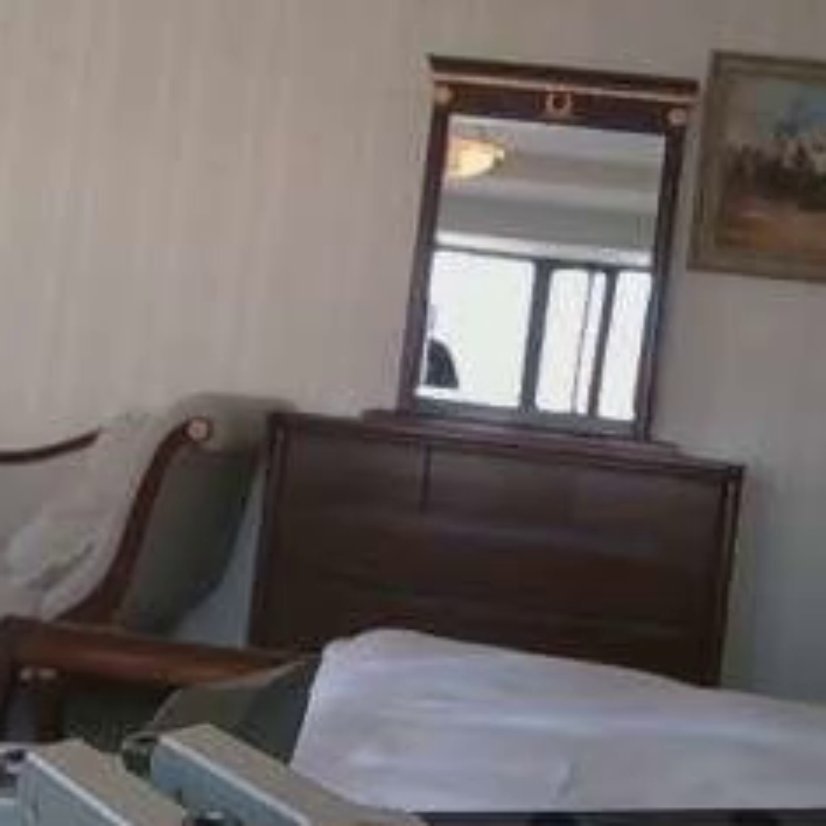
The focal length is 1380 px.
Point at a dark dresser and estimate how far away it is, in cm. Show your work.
Pixel: (481, 533)
Opposite edges: (265, 527), (729, 562)
Size in pixels = √((729 − 265)² + (562 − 527)²) = 465 px
True size ≈ 111.9 cm
Distance = focal length × true size / size in pixels = 1380 × 111.9 / 465 = 332.1 cm
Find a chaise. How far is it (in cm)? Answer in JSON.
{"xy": [106, 530], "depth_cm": 314.0}
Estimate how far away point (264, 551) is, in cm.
334.0
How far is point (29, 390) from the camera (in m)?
3.873
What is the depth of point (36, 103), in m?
3.894
